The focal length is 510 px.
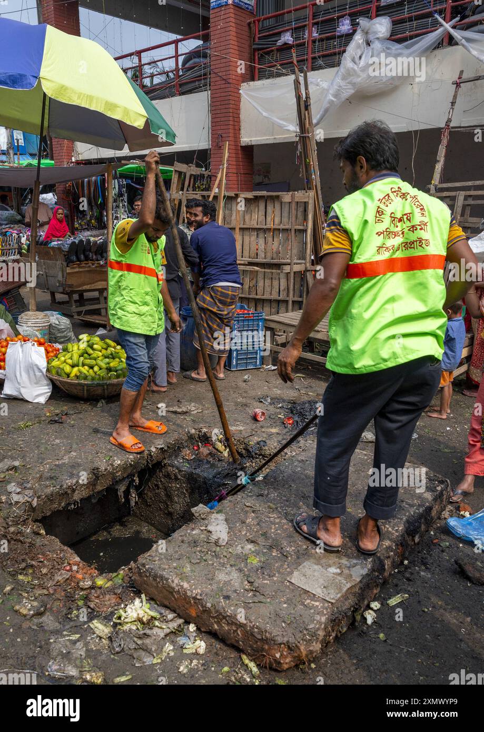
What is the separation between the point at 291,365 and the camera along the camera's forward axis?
107 inches

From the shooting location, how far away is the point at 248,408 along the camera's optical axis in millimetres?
5520

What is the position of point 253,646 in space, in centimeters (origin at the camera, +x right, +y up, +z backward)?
(6, -134, -242)

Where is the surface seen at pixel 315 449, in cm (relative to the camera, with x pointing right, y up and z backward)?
(63, -72, -433)

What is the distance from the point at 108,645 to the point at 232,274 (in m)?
4.57

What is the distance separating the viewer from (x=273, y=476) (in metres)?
3.78

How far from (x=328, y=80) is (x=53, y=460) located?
30.6 ft

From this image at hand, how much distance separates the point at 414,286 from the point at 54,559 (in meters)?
2.71

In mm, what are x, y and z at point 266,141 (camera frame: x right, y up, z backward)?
(549, 4985, -11234)

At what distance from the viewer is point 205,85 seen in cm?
1242

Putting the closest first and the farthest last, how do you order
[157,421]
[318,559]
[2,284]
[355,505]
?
[318,559]
[355,505]
[157,421]
[2,284]

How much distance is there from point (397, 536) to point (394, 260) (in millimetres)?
1739

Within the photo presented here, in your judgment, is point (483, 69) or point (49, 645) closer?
point (49, 645)

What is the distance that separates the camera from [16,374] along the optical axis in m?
5.30

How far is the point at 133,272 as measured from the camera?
4.08 m

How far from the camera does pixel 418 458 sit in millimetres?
4789

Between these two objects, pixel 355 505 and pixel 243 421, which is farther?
pixel 243 421

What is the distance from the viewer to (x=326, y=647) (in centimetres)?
255

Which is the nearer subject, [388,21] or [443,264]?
[443,264]

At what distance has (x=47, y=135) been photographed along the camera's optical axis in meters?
7.28

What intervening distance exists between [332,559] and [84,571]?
1.55 meters

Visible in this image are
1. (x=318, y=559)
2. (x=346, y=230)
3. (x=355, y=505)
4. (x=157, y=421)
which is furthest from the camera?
(x=157, y=421)

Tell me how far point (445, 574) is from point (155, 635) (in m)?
1.84
